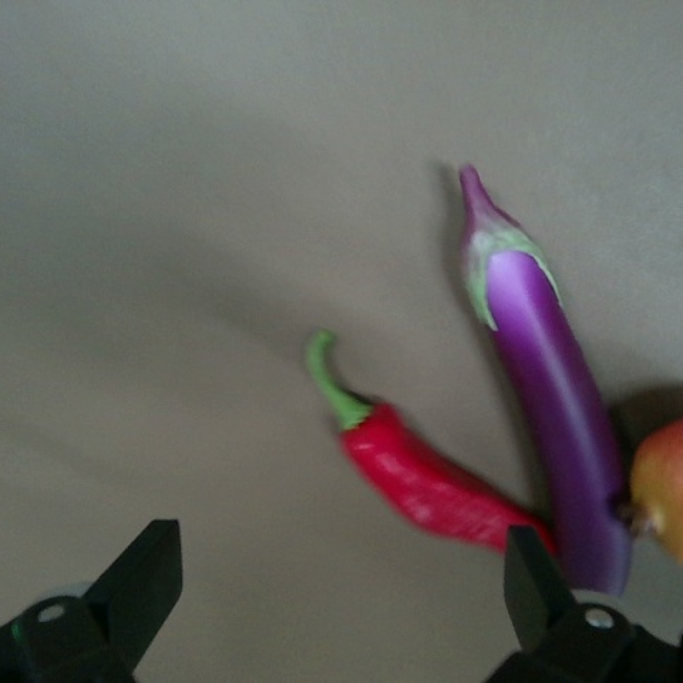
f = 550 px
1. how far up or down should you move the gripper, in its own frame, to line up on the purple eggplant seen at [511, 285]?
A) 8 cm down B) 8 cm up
B)
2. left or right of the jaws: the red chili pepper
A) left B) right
B)
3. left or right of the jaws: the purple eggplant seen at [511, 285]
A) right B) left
A)
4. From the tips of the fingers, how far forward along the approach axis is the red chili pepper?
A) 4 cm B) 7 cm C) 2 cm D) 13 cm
D)
